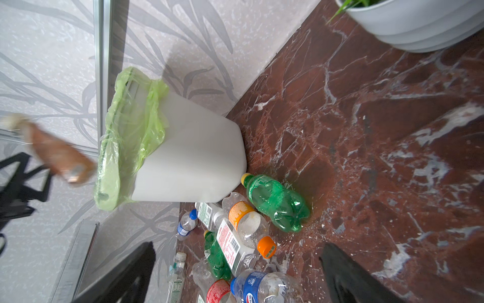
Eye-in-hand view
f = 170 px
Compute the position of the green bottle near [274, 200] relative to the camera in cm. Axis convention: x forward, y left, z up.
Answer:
(27.7, -6.3, -7.2)
